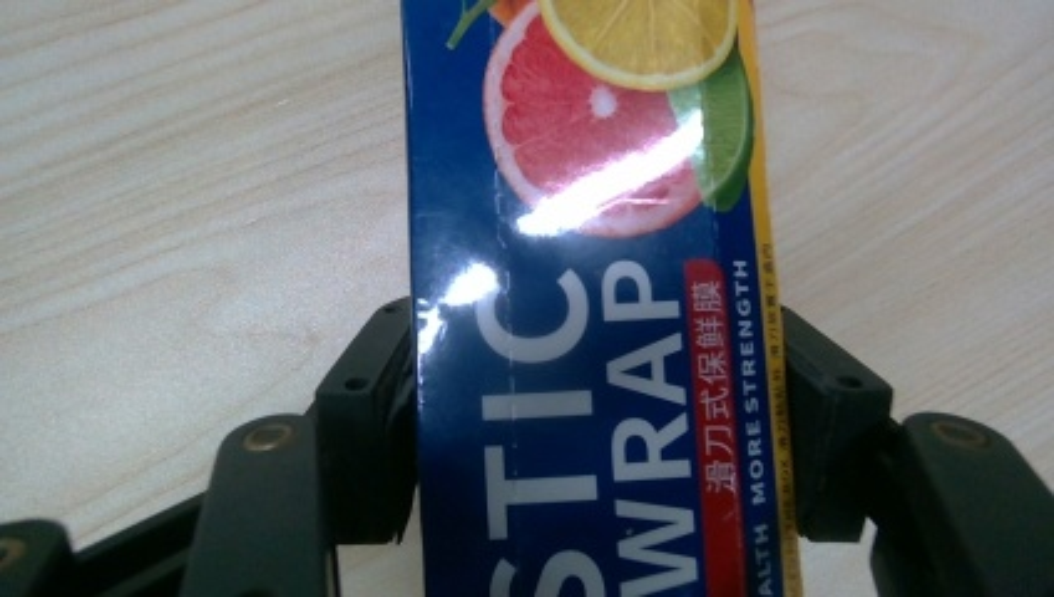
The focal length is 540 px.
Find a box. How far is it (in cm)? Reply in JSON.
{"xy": [605, 441], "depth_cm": 6.1}
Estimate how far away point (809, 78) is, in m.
0.14
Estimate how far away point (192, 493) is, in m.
0.11
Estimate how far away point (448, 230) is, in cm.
6.2
